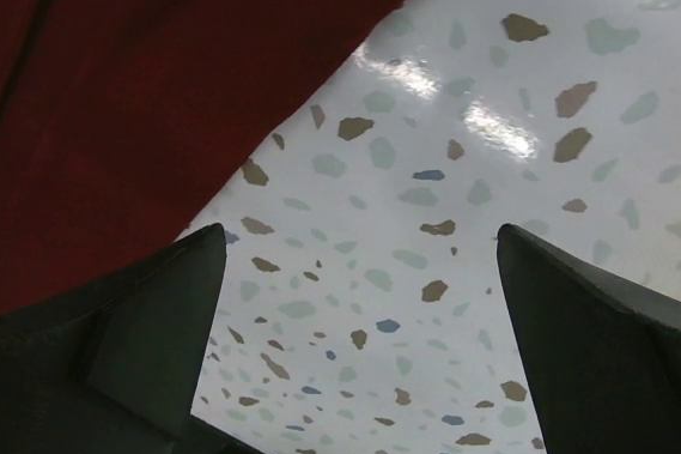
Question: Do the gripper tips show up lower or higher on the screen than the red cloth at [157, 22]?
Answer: Lower

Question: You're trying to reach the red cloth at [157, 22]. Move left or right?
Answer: Left

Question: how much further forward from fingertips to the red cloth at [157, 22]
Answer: ~5.0 in

